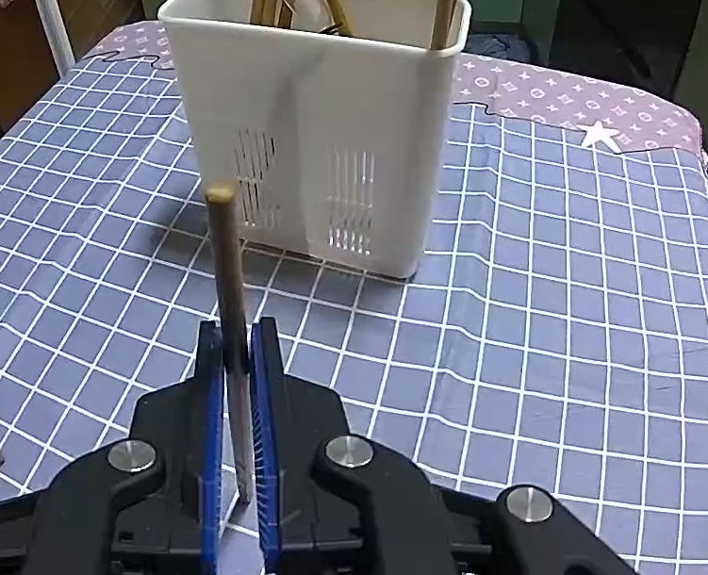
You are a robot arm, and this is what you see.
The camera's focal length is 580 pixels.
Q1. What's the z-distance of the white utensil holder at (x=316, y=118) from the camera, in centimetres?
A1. 26.5 centimetres

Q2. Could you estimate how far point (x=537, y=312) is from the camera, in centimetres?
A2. 34.0 centimetres

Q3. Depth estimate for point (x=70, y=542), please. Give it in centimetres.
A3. 6.0 centimetres

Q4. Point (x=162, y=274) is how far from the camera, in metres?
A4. 0.347 metres

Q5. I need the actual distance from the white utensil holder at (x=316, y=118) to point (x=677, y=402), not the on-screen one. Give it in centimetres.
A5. 26.2 centimetres

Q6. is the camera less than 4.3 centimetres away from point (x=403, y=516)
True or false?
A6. false

